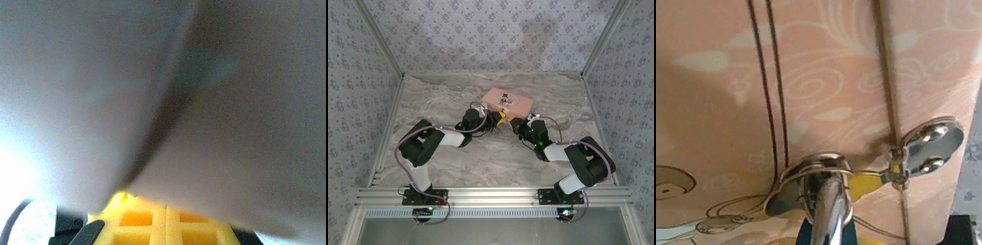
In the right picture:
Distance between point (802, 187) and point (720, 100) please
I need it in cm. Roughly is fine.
Approx. 3 centimetres
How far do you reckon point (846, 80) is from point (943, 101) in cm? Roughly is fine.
Approx. 2 centimetres
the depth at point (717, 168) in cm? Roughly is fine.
Approx. 8 centimetres
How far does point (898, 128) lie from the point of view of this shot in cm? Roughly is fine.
Approx. 8 centimetres
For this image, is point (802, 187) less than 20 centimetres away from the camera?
Yes
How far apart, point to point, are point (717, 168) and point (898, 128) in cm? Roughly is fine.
Approx. 3 centimetres
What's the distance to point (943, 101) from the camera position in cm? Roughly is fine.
Approx. 8 centimetres
